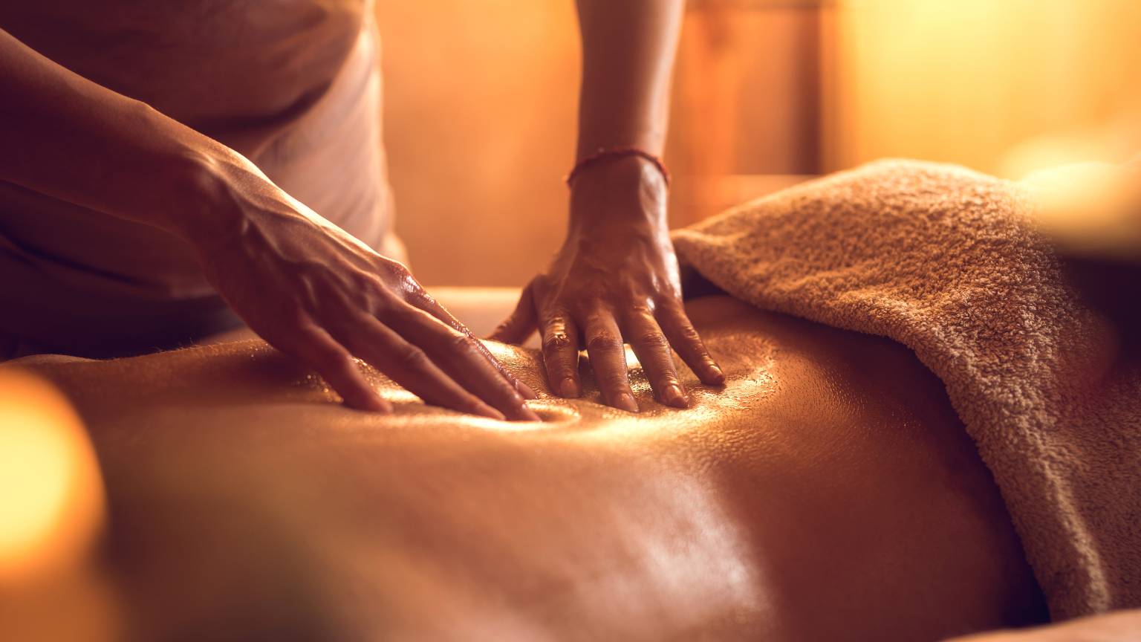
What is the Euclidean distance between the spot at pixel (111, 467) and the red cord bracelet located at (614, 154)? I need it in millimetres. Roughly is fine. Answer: 433
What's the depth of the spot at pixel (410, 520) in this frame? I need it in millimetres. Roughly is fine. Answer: 483
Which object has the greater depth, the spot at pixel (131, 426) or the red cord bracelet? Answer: red cord bracelet
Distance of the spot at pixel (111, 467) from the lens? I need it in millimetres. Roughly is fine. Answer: 489
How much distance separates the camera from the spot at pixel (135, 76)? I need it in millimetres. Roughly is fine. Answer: 777
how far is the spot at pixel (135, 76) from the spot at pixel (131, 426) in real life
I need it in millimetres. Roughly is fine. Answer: 345
